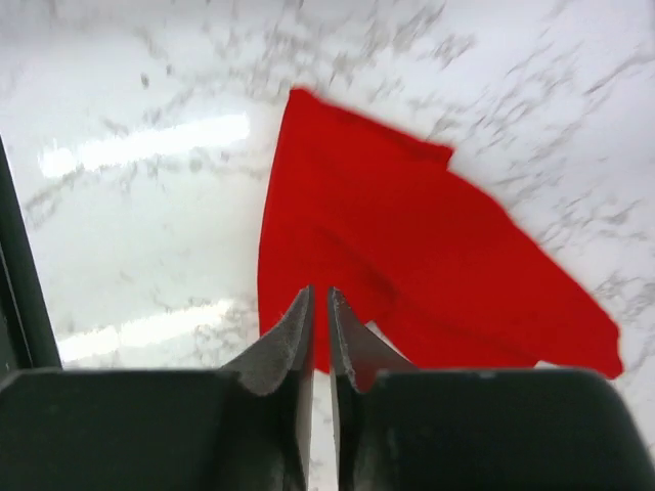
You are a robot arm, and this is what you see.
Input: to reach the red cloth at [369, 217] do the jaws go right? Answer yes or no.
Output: yes
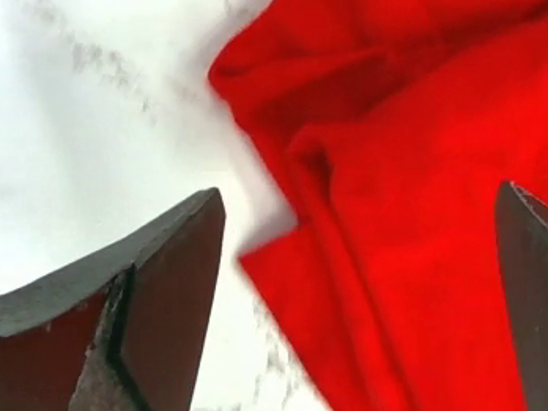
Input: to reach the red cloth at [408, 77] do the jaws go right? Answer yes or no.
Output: yes
